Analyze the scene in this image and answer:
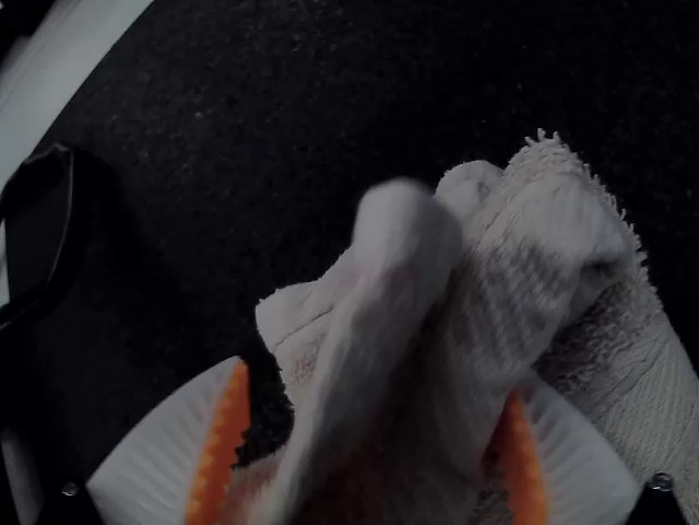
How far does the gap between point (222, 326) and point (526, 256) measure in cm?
13.6

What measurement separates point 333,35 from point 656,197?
5.69 inches

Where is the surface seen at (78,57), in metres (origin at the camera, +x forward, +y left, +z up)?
(0.389, 0.215, 0.167)

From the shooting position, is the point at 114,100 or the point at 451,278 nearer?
the point at 451,278

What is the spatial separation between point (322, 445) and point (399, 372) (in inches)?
0.87

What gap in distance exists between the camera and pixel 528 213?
0.124 meters

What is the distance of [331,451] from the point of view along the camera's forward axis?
4.80 inches

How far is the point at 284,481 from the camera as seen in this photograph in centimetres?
12.0

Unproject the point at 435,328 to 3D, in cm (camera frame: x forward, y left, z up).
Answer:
(12.6, -1.6, -1.1)

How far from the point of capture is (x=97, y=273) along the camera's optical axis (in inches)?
11.16

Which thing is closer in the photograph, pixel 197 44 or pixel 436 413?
pixel 436 413

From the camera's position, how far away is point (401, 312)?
0.119 metres

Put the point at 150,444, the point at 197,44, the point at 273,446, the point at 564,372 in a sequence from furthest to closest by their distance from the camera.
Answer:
the point at 197,44 → the point at 273,446 → the point at 564,372 → the point at 150,444

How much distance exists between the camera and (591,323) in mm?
137

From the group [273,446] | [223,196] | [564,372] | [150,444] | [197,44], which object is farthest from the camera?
[197,44]

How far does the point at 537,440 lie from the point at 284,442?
0.108 metres

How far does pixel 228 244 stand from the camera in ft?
0.762

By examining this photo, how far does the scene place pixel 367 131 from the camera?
20.7 centimetres

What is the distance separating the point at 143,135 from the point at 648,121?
24.0 centimetres

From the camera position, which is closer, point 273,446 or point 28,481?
point 273,446

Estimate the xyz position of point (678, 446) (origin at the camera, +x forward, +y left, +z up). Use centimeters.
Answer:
(12.4, -8.0, -4.3)

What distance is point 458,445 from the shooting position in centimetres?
12.6

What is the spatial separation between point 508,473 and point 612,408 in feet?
0.116
